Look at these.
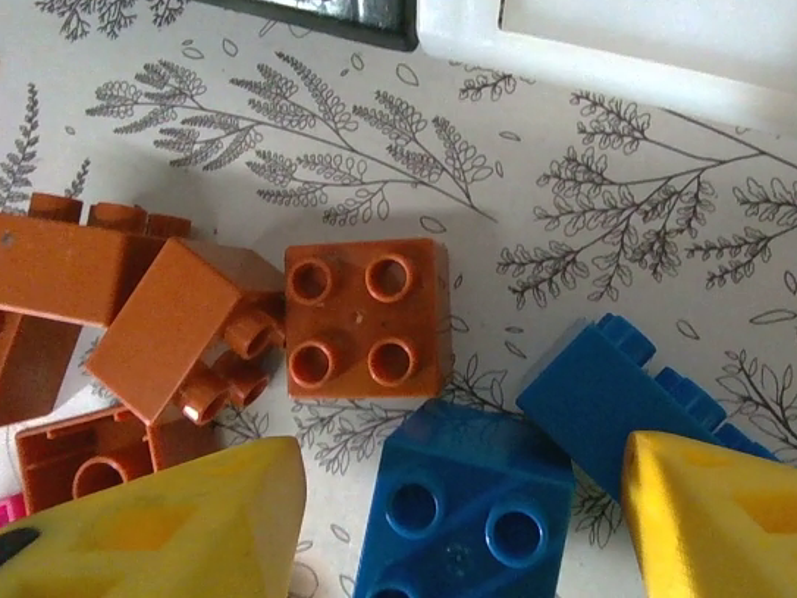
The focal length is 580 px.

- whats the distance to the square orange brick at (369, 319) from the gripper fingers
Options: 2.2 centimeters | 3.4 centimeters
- 3.4 centimeters
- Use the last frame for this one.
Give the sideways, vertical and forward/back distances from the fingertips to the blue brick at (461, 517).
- 0.1 centimeters left / 0.3 centimeters down / 0.8 centimeters back
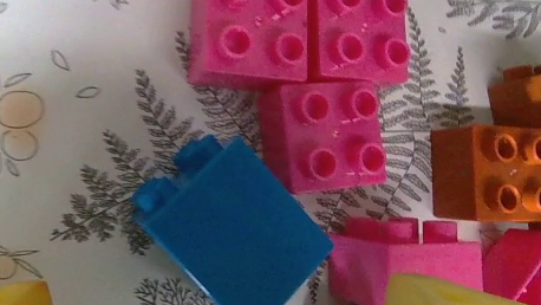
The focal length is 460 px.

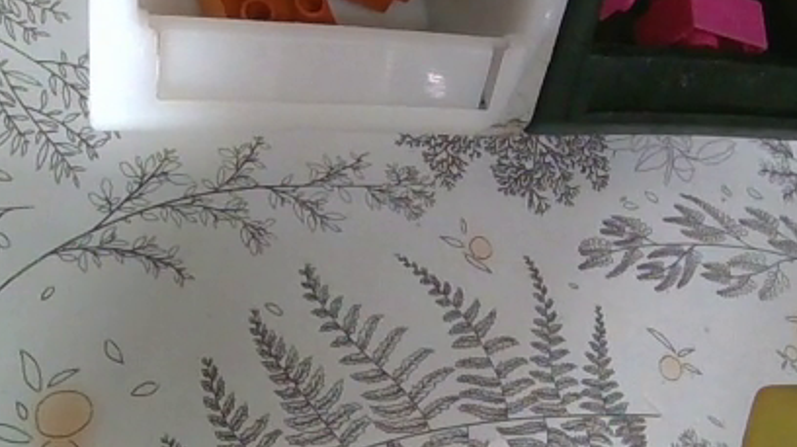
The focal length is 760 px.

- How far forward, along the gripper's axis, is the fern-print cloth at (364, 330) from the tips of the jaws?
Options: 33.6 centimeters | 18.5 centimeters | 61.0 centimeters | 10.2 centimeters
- 10.2 centimeters
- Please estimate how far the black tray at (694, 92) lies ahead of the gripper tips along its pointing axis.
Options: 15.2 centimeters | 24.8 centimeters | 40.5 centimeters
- 15.2 centimeters
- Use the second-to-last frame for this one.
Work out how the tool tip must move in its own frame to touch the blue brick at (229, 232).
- 0.3 centimeters right / 0.2 centimeters up / 2.0 centimeters forward
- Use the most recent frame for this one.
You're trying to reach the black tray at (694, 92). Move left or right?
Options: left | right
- right
